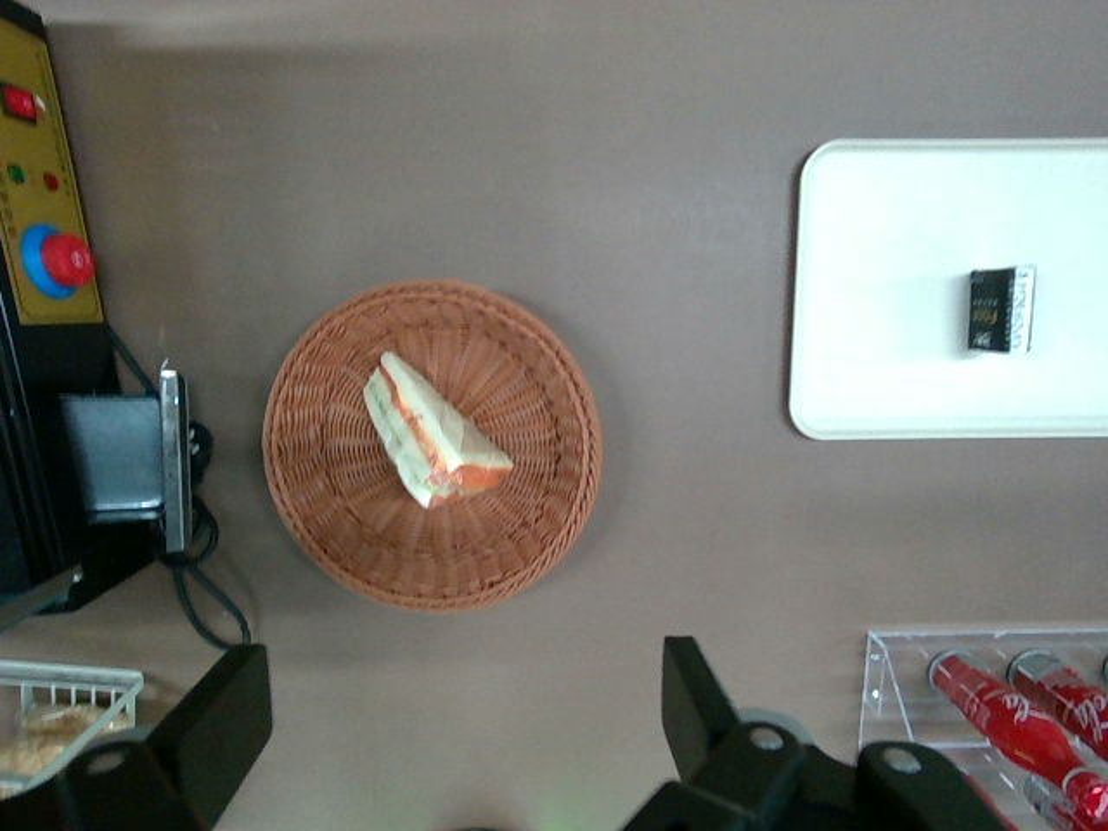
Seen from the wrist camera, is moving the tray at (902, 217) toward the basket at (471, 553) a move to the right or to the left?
Left.
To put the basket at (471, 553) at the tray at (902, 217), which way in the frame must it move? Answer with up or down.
Up.
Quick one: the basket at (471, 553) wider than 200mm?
Yes.
